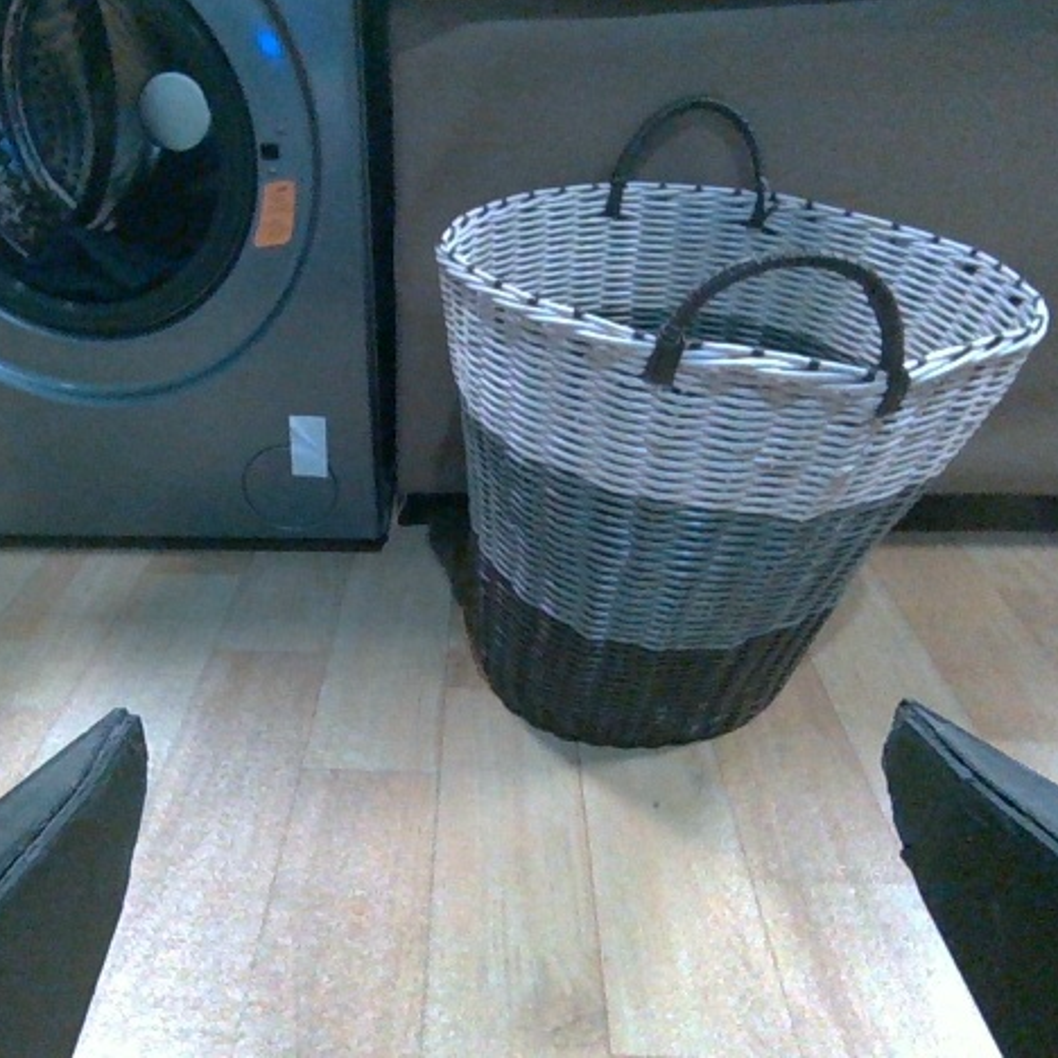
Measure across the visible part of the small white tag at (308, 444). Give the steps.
Physical size ≈ 6.5 cm
Edges: (307, 416), (310, 475)
Apparent size = sqrt((310 - 307)^2 + (475 - 416)^2) = 59 px
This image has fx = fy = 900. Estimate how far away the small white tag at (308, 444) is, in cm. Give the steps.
Distance from the camera = focal length * physical size / apparent size = 900 * 6.5 / 59 = 99.2 cm
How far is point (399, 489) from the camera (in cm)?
104.3
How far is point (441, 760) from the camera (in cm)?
80.0
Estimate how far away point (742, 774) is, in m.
0.779
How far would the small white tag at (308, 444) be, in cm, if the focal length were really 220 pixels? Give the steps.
Distance from the camera = focal length * physical size / apparent size = 220 * 6.5 / 59 = 24.2 cm
